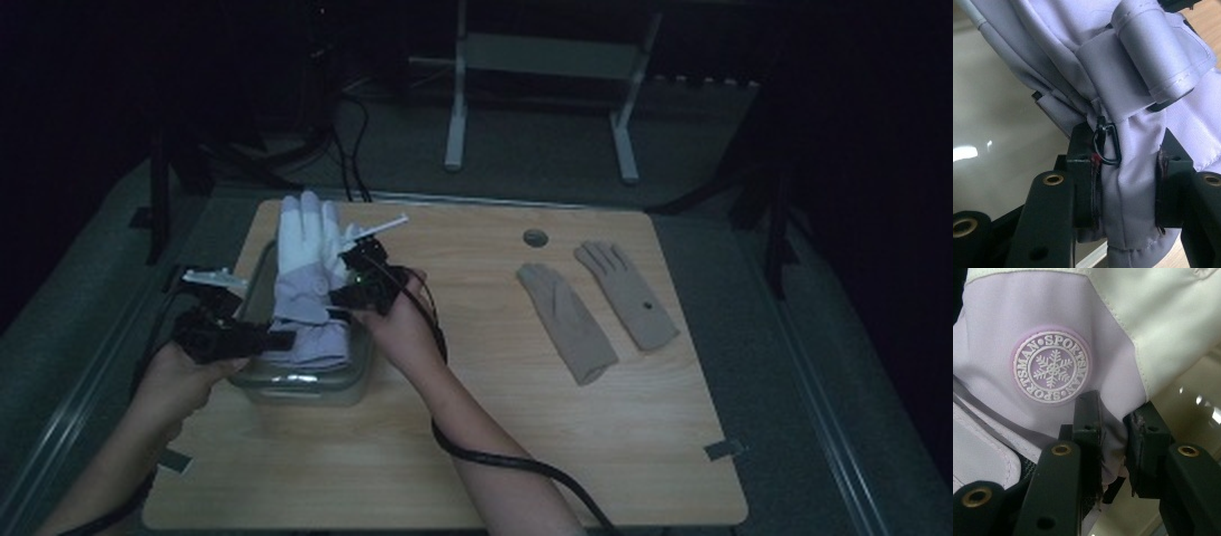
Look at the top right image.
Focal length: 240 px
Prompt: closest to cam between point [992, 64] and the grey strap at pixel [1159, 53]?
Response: the grey strap at pixel [1159, 53]

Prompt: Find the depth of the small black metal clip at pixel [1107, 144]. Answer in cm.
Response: 8.9 cm

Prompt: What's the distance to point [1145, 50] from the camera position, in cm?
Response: 7.6 cm

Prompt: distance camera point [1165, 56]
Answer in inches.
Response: 2.9 in

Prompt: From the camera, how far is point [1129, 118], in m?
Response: 0.090 m

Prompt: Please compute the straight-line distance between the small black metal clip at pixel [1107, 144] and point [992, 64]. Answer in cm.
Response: 19.0 cm

